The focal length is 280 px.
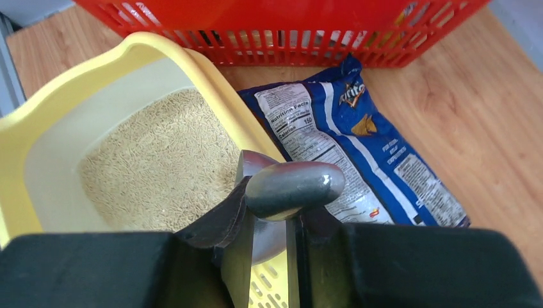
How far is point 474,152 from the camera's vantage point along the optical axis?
1.236 ft

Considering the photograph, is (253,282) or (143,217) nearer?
(253,282)

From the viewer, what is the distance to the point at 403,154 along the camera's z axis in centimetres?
35.1

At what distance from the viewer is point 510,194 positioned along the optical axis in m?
0.362

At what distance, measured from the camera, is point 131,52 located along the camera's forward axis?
11.17 inches

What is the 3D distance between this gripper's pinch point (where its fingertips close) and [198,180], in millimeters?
256

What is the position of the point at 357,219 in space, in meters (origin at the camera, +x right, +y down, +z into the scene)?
(0.103, 0.078, 0.318)

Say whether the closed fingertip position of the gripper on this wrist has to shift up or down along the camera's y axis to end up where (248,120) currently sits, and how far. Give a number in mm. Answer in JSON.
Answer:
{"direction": "up", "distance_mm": 52}

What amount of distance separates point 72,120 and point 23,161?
0.069m

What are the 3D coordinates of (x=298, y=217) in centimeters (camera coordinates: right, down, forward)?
(1.0, 2.2, 9.1)

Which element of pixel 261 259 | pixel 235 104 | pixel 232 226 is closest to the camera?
pixel 232 226

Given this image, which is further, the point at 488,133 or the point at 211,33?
the point at 488,133

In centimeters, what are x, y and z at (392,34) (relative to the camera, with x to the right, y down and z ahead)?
(14.1, -13.4, 31.1)

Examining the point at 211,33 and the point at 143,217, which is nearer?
the point at 211,33

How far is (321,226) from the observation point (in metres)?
0.082

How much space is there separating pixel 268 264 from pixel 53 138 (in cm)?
31.1

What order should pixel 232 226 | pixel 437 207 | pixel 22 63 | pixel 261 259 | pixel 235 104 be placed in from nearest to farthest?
pixel 232 226 → pixel 261 259 → pixel 235 104 → pixel 437 207 → pixel 22 63

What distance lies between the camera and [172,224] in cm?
37.7

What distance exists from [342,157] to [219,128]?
0.182 meters

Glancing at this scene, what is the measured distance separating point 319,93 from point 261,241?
0.218 meters

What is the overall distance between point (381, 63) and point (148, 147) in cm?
35.4

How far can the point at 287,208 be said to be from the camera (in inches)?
3.12

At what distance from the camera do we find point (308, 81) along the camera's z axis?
36.5cm

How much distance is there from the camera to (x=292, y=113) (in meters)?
0.319

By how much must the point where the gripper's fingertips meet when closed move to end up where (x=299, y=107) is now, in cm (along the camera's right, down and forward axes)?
(4.2, -7.0, 17.1)

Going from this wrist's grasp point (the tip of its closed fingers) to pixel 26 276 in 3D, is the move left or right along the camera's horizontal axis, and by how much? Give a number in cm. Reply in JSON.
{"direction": "left", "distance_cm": 2.2}

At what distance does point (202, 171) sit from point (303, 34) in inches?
8.77
